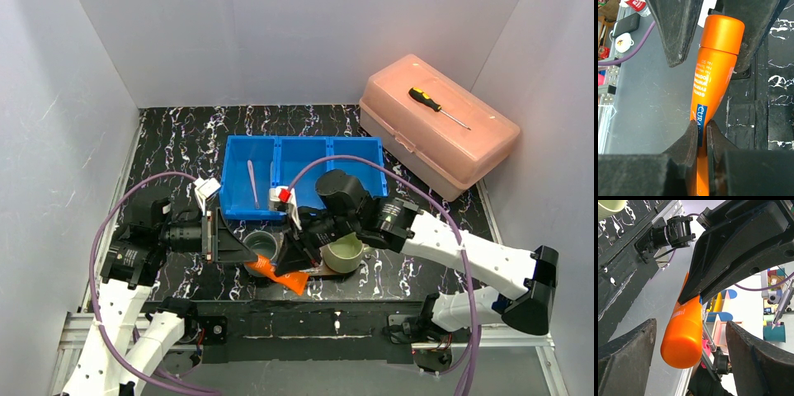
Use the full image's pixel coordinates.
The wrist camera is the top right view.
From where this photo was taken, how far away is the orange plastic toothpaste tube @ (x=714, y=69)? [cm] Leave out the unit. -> 11.9
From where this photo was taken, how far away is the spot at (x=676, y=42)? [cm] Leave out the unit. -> 10.4
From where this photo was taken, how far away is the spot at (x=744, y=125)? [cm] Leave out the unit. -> 39.8
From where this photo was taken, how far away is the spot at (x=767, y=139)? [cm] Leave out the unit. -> 36.4
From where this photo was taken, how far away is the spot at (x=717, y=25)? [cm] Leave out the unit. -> 11.4
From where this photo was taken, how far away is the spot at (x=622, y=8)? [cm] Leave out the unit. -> 77.8
